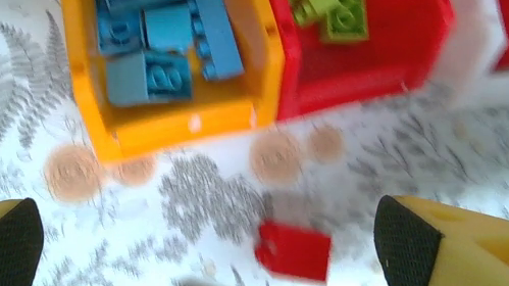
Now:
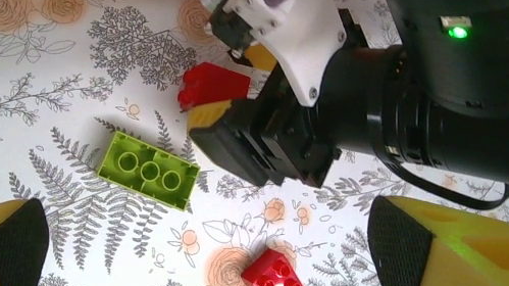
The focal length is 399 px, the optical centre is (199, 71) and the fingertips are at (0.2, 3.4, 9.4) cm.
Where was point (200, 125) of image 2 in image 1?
out of view
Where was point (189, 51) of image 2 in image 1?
[264, 197]
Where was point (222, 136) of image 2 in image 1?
out of view
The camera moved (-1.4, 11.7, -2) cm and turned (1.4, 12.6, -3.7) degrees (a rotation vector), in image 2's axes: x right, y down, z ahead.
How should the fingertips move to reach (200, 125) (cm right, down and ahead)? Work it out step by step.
Same point in image 1: out of view, so can't triangulate
Depth ≈ 24.1 cm
Right of the camera = (x − centre x) × depth ÷ focal length = (200 − 199) × 24.1 ÷ 399 = 0.1 cm
Down from the camera = (y − centre y) × depth ÷ focal length = (125 − 71) × 24.1 ÷ 399 = 3.3 cm
From the fingertips = (right, down, depth) − fingertips = (0.1, 3.3, 24.1) − (0.2, 3.4, 9.4) = (-0.1, -0.1, 14.7) cm
Between the fingers? no
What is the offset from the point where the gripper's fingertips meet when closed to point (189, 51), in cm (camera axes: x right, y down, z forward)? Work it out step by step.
Same point in image 1: (264, 197)
Lens distortion: small
Without the rotation = (264, 197) rotated by (-1.4, -12.6, 3.7) degrees = (167, 208)
Shift in y = 208 − 51 = 157 px
Pixels from centre = 208 − 71 = 137 px
Depth = (focal length × move down − pixels from centre × move ahead) ÷ shift = (399 × 11.7 − 137 × (-2)) ÷ 157 = (4668.3 − (-274)) ÷ 157 = 4942.3 ÷ 157 = 31.5 cm
Right of the camera = (x − centre x) × depth ÷ focal length = (189 − 199) × 31.5 ÷ 399 = -0.8 cm
Down from the camera = (y − centre y) × depth ÷ focal length = (51 − 71) × 31.5 ÷ 399 = -1.6 cm
From the fingertips = (right, down, depth) − fingertips = (-0.8, -1.6, 31.5) − (0.2, 3.4, 9.4) = (-1.0, -5.0, 22.1) cm
Between the fingers? no
